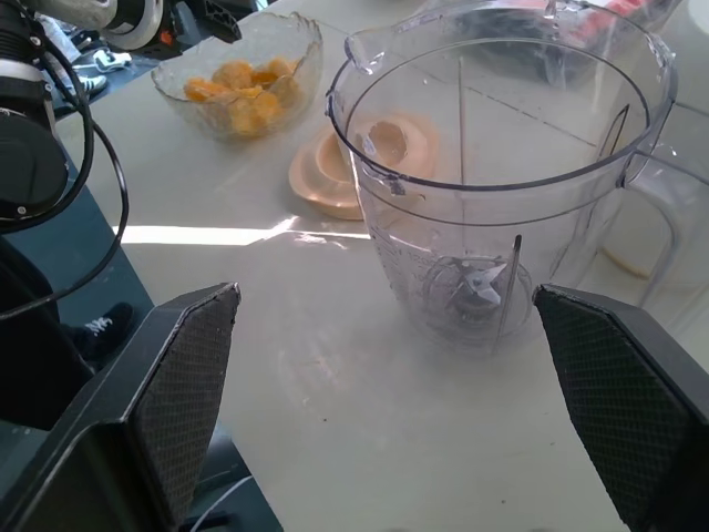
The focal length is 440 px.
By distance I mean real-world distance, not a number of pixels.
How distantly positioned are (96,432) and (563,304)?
0.273 ft

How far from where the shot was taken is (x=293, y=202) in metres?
0.414

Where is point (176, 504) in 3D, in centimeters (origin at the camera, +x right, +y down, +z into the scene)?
(-2.6, 3.6, 6.5)

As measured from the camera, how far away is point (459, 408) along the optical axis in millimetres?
274

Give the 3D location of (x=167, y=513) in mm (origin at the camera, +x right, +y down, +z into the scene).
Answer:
(-26, 36, 63)

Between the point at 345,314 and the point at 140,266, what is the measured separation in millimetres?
210

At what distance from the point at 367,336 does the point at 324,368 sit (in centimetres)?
3.8

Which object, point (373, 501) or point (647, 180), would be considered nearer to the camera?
point (647, 180)

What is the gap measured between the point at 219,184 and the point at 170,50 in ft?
0.426

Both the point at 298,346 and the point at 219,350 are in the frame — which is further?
the point at 298,346

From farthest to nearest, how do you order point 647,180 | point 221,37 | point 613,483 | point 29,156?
point 221,37, point 29,156, point 647,180, point 613,483

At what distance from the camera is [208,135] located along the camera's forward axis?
481 mm

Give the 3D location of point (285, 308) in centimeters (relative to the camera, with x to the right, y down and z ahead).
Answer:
(-5.0, 3.6, 35.0)

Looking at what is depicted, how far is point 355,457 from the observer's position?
273mm

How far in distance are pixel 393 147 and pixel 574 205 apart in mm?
132

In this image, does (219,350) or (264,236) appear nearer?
(219,350)

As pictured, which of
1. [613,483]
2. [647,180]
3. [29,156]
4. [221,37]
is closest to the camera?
[613,483]

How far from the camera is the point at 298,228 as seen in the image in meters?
0.394

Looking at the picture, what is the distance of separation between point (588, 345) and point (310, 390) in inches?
9.74

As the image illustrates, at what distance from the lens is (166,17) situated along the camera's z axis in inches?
13.47

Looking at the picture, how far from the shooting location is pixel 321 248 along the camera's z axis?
37.5 centimetres

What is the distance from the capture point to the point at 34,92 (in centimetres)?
26.9

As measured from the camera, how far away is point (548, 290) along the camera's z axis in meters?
0.094
